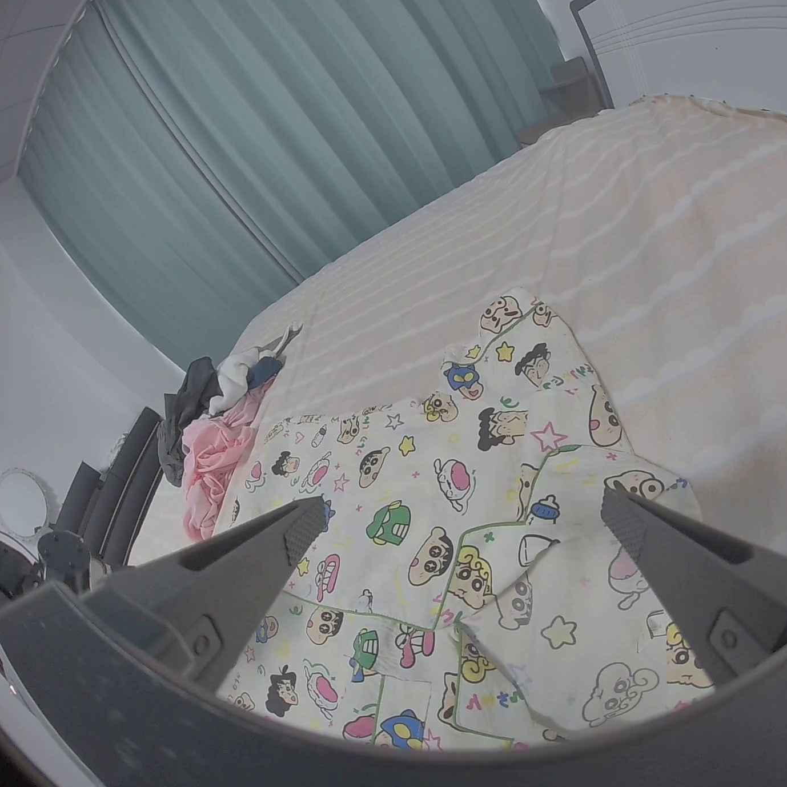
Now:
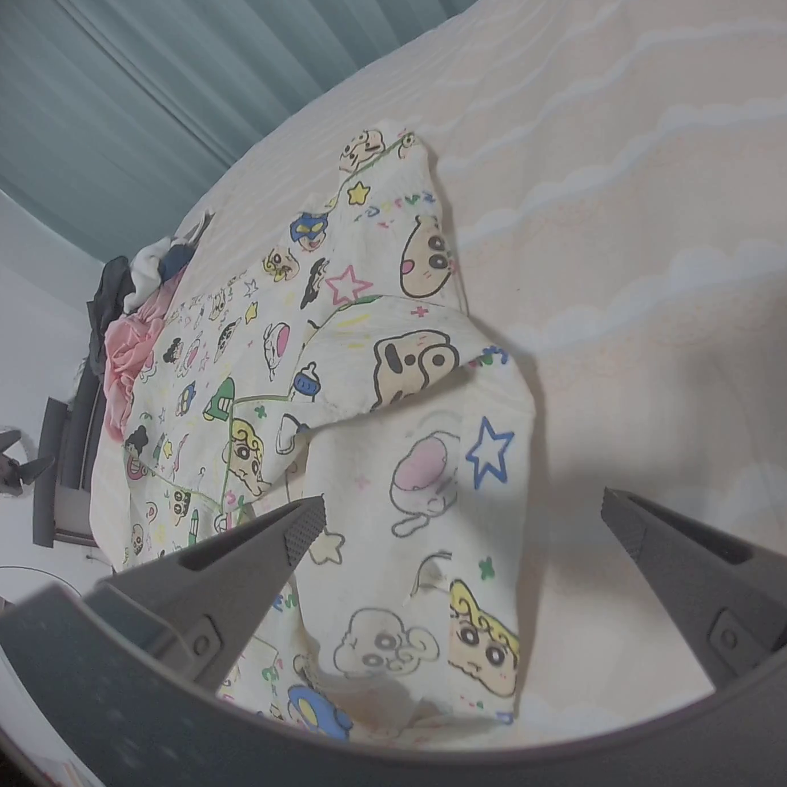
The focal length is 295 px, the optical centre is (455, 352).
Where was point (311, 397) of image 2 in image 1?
[552, 520]
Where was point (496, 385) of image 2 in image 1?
[674, 500]
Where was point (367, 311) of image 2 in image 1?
[575, 457]
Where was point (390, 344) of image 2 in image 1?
[615, 480]
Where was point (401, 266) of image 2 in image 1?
[590, 424]
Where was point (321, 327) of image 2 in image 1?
[540, 469]
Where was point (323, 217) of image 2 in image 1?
[470, 367]
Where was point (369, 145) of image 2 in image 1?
[508, 310]
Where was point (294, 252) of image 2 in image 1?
[455, 399]
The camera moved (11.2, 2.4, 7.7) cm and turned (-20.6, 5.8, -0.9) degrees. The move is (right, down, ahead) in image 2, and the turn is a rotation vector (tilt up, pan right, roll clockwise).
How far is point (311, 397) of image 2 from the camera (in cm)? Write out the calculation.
Match in image 1: (552, 520)
Lens distortion: too large to triangulate
Depth by eye ≈ 13.2 cm
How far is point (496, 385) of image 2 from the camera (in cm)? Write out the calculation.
Match in image 1: (674, 500)
Lens distortion: too large to triangulate
Depth by eye ≈ 11.7 cm
